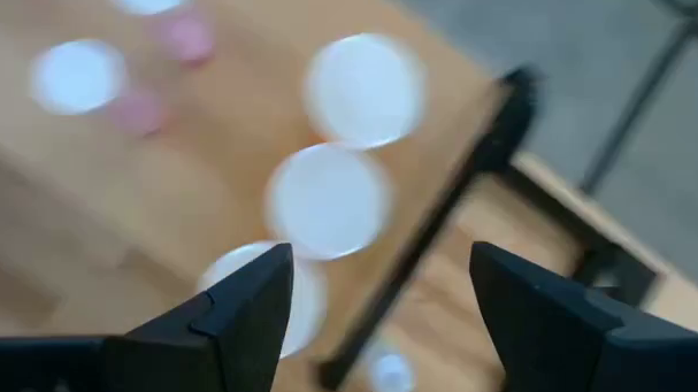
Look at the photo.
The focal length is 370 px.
[request] how far away is the point at (555, 54) from the point at (288, 55)
Measure in m.
[reply] 1.453
[request] how far away is the point at (482, 369) from the point at (440, 69)
Measure in m.
[reply] 0.308
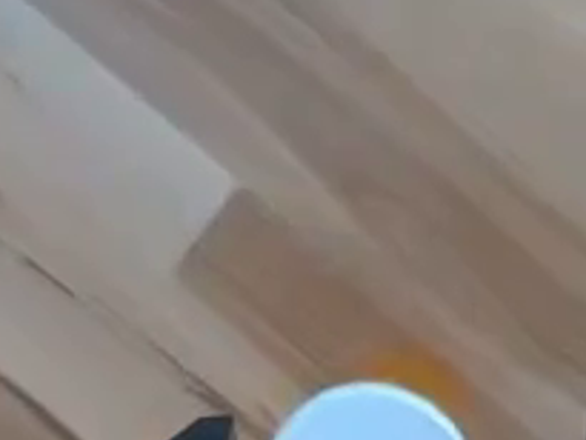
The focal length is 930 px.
[request] how far away is the point at (473, 32) from the point at (390, 104)
Measure in m.
[reply] 0.029
[request] how far away is the point at (112, 381) from the point at (298, 210)
Measure in m.
[reply] 0.074
